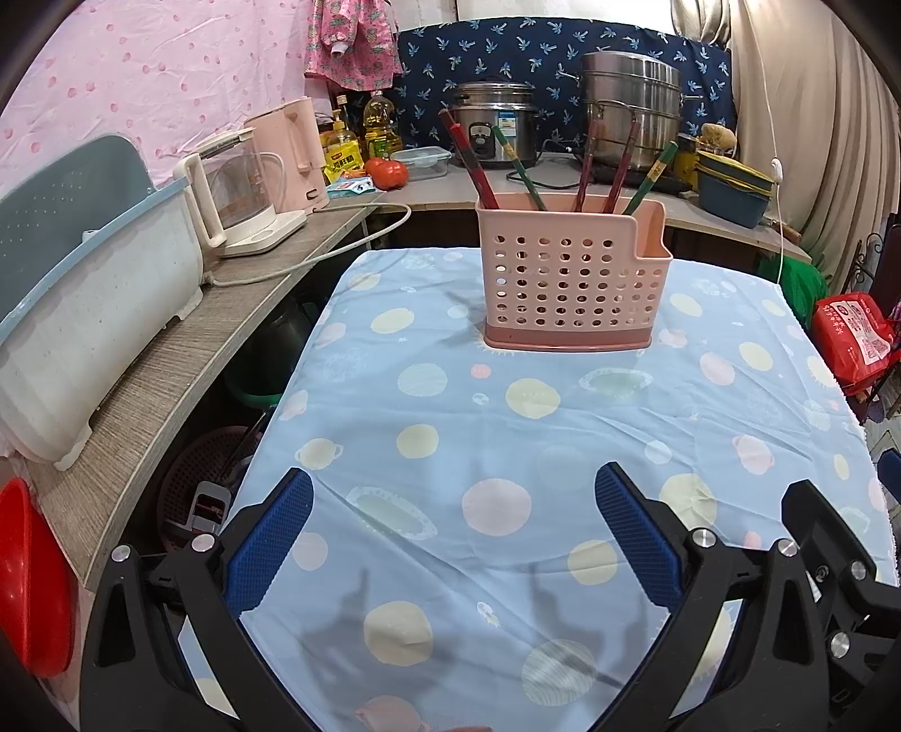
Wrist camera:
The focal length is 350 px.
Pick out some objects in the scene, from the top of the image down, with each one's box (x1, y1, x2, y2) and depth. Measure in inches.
silver rice cooker: [450, 81, 538, 168]; 28.5 in
cooking oil bottle: [363, 90, 403, 159]; 33.8 in
chopstick: [439, 109, 499, 209]; 10.1 in
cooking oil bottle: [324, 110, 363, 182]; 30.1 in
chopstick: [623, 141, 678, 216]; 7.7 in
clear plastic container: [391, 146, 452, 181]; 30.6 in
pink plastic basket: [476, 193, 672, 351]; 11.6 in

